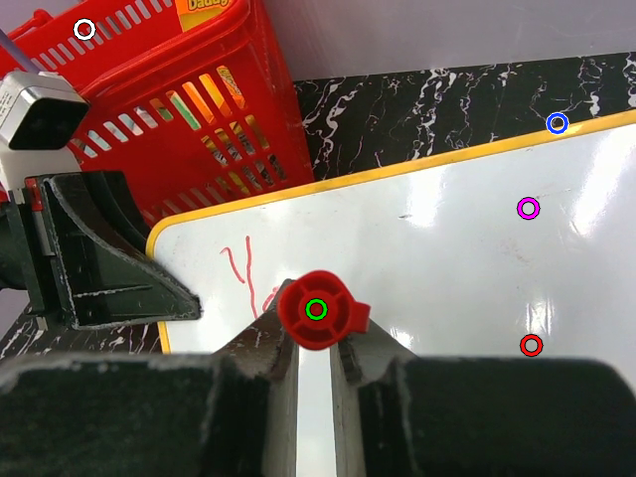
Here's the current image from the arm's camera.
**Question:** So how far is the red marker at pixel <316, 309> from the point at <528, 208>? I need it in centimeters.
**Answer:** Roughly 14.6 cm

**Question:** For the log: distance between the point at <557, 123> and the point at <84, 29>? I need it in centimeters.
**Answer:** Roughly 59.8 cm

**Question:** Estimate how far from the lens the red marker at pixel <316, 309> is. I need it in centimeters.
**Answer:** Roughly 8.5 cm

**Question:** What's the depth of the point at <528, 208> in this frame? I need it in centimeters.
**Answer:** Roughly 18.6 cm

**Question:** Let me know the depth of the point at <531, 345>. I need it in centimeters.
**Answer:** Roughly 18.2 cm

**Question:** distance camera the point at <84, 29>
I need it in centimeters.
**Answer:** Roughly 51.3 cm

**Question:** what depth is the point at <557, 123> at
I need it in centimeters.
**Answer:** Roughly 40.8 cm

